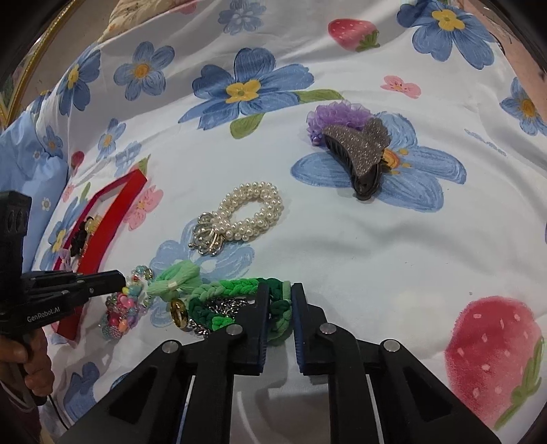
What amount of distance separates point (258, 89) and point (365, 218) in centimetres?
35.7

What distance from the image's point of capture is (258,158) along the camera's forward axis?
225 millimetres

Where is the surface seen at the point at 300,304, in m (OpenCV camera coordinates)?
(0.011, 0.034, 0.098)

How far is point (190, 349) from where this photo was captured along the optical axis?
6.8 cm

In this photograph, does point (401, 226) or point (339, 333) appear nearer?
point (339, 333)

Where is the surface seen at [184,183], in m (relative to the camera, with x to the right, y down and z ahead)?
(-0.116, -0.063, 0.239)

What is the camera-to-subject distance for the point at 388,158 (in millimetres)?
177

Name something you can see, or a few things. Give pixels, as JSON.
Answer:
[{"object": "green braided bracelet", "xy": [236, 289]}, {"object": "purple mesh scrunchie", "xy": [337, 114]}]

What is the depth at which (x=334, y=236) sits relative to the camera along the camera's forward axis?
14.4 cm

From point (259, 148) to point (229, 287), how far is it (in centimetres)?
17.4

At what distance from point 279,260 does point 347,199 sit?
2.82 inches

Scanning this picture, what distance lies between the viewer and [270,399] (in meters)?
0.09

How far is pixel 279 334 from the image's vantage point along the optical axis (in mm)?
110

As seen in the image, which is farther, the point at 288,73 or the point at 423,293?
the point at 288,73

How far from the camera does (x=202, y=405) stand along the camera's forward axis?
0.04 meters

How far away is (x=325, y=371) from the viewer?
0.210 ft

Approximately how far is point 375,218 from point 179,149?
30.7 cm

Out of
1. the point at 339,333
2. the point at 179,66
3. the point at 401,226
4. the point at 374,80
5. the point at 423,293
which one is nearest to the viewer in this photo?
the point at 339,333
